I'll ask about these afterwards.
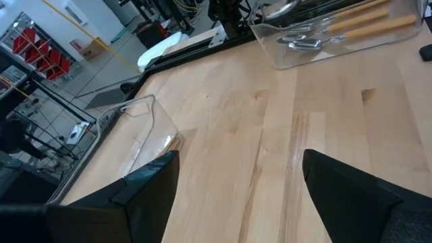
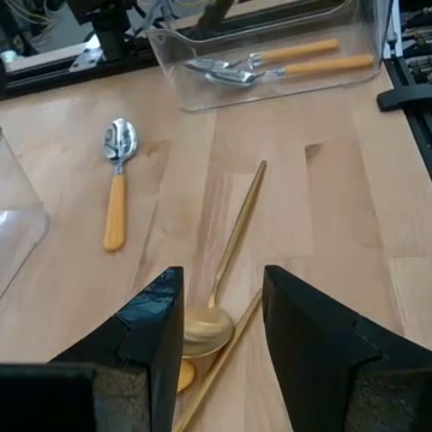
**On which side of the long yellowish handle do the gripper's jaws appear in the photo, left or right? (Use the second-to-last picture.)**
Left

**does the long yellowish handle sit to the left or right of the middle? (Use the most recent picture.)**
Left

